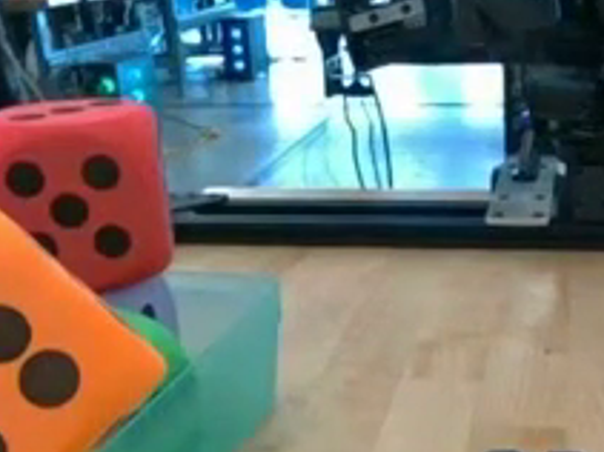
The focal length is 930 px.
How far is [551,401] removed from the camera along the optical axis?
0.49 meters

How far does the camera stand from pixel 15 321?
29.5cm

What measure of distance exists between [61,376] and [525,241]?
1.653 feet

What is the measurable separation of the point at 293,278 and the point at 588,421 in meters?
0.29

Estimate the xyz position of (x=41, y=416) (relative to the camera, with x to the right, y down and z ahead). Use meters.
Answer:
(-0.079, 0.059, 0.295)

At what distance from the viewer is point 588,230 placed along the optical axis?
2.350ft

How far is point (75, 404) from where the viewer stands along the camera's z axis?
298 mm

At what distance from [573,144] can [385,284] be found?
0.619 feet

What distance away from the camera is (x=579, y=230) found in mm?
718

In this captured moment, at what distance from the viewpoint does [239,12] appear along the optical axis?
453.6 cm

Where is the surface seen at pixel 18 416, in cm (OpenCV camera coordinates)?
(-8.5, 5.9, 29.4)

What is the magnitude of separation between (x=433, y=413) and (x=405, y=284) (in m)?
0.20

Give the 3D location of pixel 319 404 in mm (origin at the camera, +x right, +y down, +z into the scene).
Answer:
(11, 99, 509)

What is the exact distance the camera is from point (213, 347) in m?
0.43

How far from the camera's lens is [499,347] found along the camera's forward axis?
0.56 m

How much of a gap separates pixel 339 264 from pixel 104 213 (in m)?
0.31

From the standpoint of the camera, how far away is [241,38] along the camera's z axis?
4588mm
